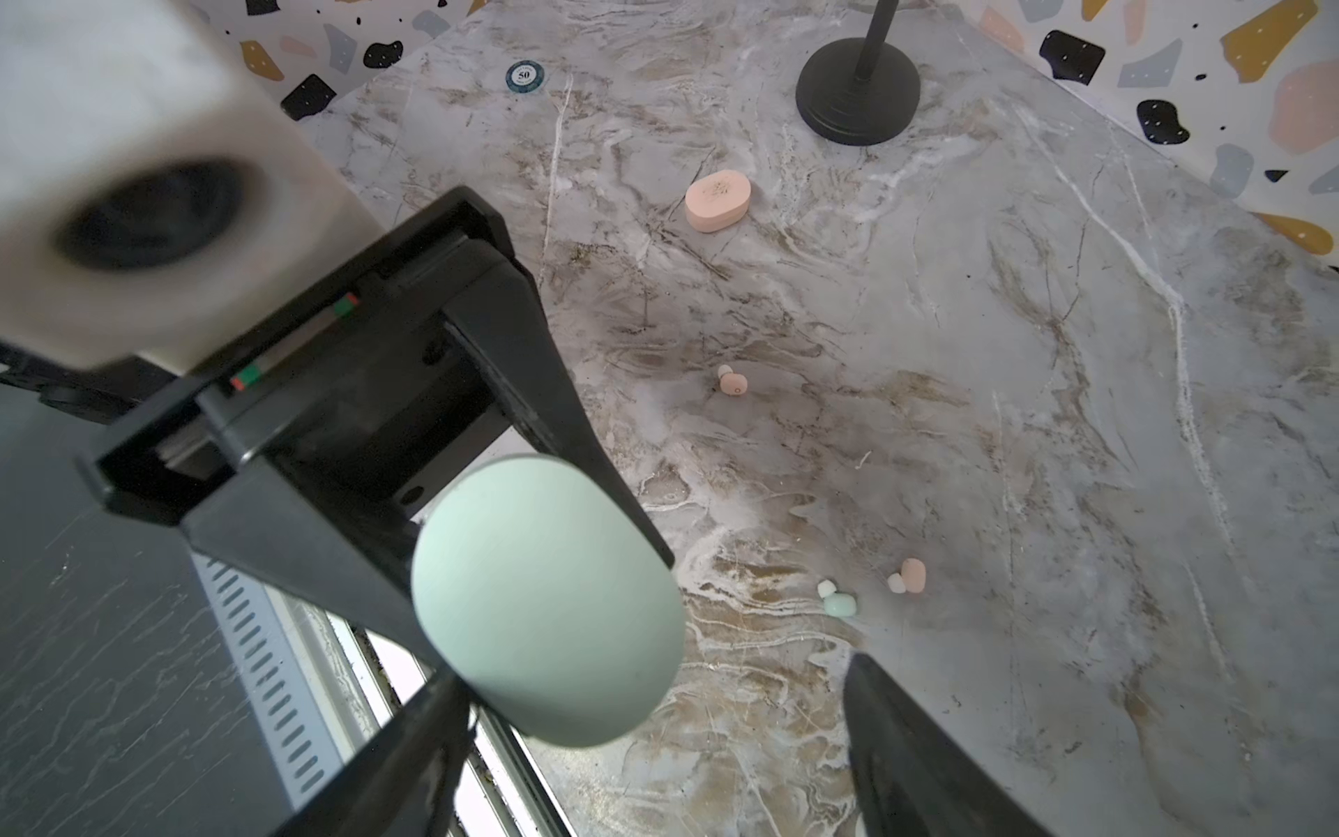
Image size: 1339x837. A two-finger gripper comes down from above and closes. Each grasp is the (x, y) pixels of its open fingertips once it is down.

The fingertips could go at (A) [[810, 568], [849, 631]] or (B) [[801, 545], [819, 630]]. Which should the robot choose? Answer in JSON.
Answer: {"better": "A", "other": "slips"}

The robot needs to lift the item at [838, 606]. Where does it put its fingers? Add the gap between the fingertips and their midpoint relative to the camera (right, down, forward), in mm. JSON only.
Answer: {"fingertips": [[834, 564], [834, 634]], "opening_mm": 43, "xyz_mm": [122, 121, 328]}

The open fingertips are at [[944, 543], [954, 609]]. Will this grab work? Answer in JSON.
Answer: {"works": false, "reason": "misses"}

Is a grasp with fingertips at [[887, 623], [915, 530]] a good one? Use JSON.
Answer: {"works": true}

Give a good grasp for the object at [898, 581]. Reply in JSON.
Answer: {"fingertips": [[897, 543], [907, 610]]}

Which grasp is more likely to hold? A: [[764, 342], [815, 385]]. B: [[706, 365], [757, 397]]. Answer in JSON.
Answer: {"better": "B", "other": "misses"}

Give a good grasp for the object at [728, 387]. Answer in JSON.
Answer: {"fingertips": [[691, 375], [771, 391]]}

